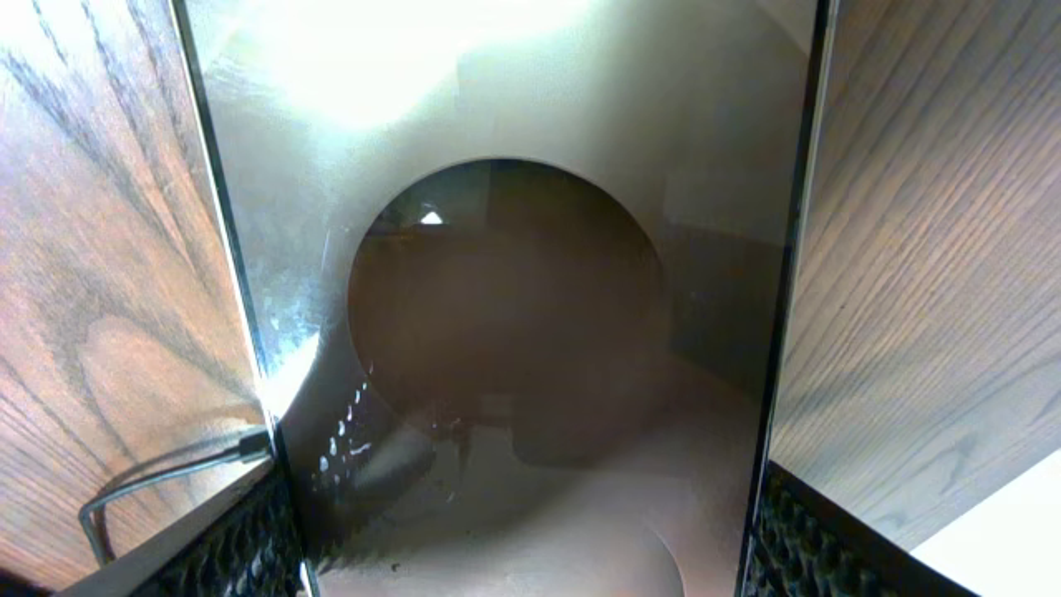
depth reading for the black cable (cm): 25.0
